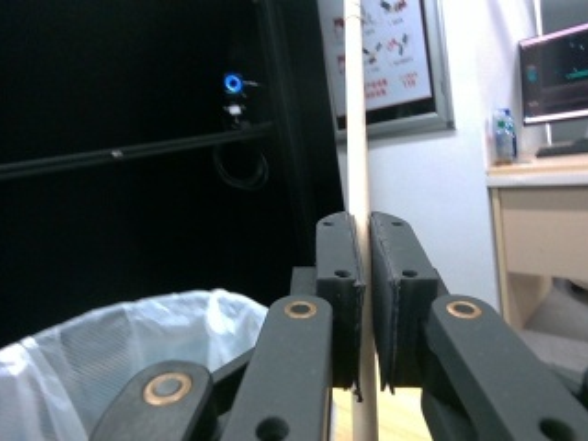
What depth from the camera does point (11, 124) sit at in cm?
119.5

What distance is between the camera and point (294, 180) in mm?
1732

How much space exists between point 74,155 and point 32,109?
0.16 metres

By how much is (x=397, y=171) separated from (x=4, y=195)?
139.5 centimetres

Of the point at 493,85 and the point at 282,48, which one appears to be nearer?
the point at 493,85

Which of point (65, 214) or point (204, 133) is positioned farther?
point (204, 133)

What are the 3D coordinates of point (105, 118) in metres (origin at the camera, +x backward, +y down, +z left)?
(-1.353, -0.334, 0.610)

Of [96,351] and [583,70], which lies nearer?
[96,351]

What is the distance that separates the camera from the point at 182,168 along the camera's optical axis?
1.56 m

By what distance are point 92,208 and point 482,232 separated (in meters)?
1.42

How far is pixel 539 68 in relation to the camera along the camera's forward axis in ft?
5.04

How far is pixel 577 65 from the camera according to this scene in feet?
4.70

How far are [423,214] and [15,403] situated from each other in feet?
5.26

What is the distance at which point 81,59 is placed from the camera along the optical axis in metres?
1.30

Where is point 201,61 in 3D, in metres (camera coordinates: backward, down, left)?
(-1.560, -0.610, 0.351)

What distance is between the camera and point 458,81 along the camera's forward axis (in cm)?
142.2

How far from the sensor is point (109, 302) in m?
1.42

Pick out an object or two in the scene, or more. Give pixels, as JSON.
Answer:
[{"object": "pale wooden stick", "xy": [357, 111]}]
